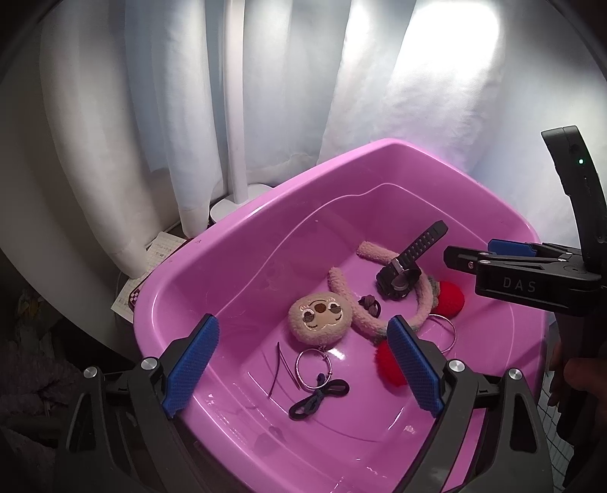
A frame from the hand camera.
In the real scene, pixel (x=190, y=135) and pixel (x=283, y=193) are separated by 189 millimeters, point to point.
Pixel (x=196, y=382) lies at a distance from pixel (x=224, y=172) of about 372 millimeters.
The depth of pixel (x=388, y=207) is 332 millimeters.
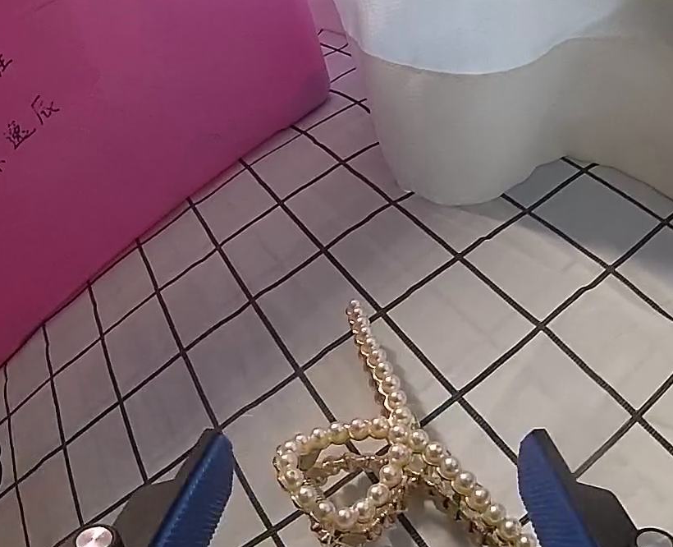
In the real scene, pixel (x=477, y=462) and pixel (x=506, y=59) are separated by 141 millimeters, point to point.
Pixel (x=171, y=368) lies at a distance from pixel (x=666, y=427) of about 198 millimeters.
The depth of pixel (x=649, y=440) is 130 millimeters.
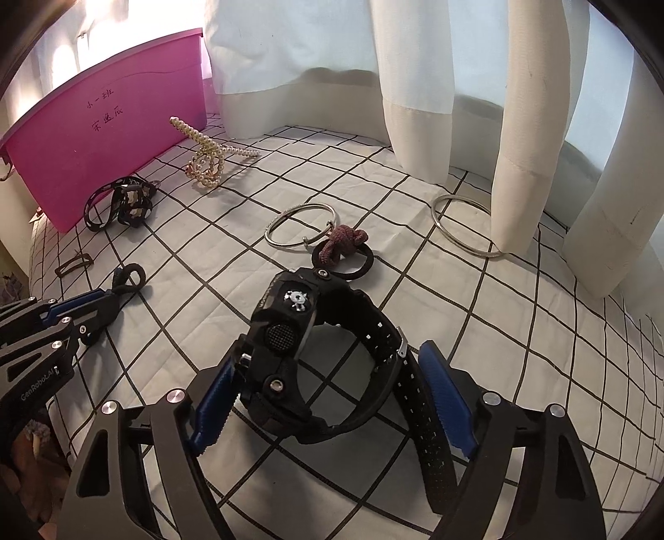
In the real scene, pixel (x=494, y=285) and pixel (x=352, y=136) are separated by 247 millimeters, point to point.
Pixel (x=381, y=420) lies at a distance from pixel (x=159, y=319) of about 139 millimeters.
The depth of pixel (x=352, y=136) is 285 millimeters.
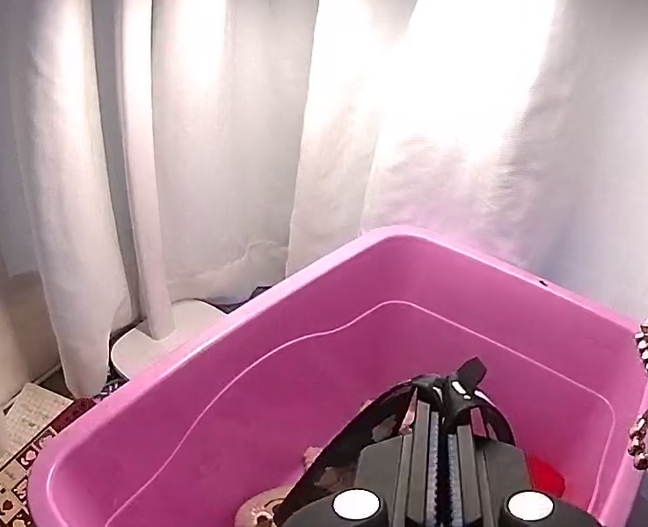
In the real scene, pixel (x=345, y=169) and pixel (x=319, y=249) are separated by 85 millimeters, point to point.
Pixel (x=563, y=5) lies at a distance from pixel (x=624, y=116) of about 102 millimeters.
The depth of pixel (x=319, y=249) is 534 millimeters.
